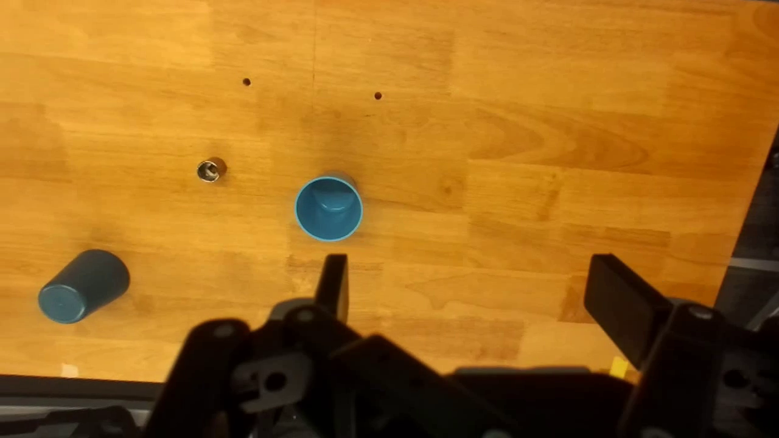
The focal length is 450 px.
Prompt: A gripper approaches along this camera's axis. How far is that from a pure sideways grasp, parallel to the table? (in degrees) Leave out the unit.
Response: 72

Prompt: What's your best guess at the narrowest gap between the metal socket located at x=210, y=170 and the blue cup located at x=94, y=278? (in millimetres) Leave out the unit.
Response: 193

